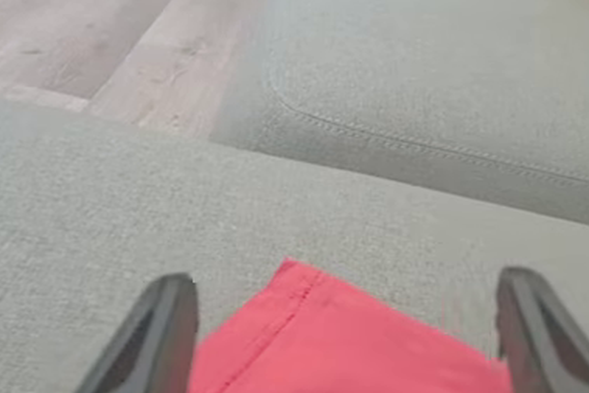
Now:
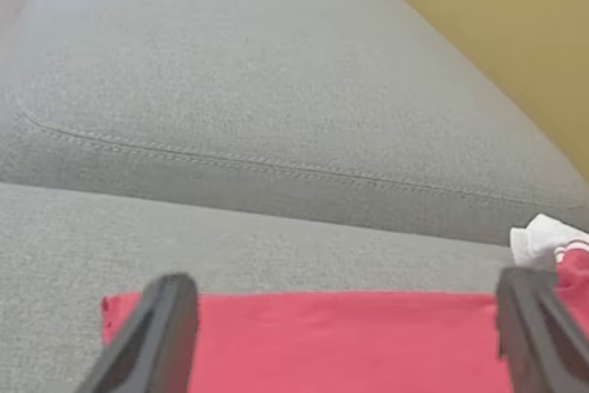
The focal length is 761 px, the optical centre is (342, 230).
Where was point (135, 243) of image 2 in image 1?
[401, 215]
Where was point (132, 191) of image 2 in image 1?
[369, 174]
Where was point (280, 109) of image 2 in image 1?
[505, 109]
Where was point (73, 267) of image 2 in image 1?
[355, 230]
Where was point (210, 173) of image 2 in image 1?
[439, 163]
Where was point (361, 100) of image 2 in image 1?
[581, 106]
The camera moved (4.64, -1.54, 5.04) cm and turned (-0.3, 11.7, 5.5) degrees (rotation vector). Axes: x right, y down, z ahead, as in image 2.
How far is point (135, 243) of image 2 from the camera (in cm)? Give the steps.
In image 1: (401, 215)
Lens distortion: small
Corrected for the turn = (401, 215) rotated by (0.3, -11.7, -5.5) degrees = (243, 213)
Disparity in x = 243 − 135 = 108 px
Pixels from centre = 243 − 342 = -99 px
Depth = (focal length × move right − pixels from centre × move ahead) / disparity = (761 × 4.64 − (-99) × 5.04) / 108 = (3531.04 − (-498.96)) / 108 = 4030 / 108 = 37.3 cm
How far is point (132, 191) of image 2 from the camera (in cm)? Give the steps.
In image 1: (369, 174)
Lens distortion: small
Corrected for the turn = (369, 174) rotated by (0.3, -11.7, -5.5) degrees = (207, 174)
Disparity in x = 207 − 132 = 75 px
Pixels from centre = 207 − 342 = -135 px
Depth = (focal length × move right − pixels from centre × move ahead) / disparity = (761 × 4.64 − (-135) × 5.04) / 75 = (3531.04 − (-680.4)) / 75 = 4211.44 / 75 = 56.2 cm
